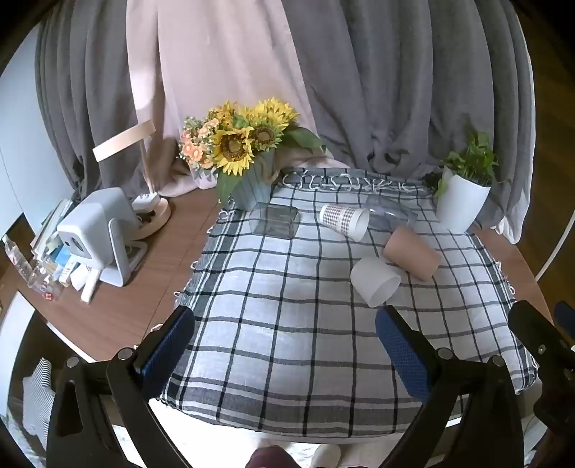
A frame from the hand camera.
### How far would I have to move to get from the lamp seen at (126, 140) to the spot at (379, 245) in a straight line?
60.3 centimeters.

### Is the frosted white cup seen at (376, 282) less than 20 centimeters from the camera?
No.

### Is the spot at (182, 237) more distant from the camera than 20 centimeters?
Yes.

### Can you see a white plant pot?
Yes.

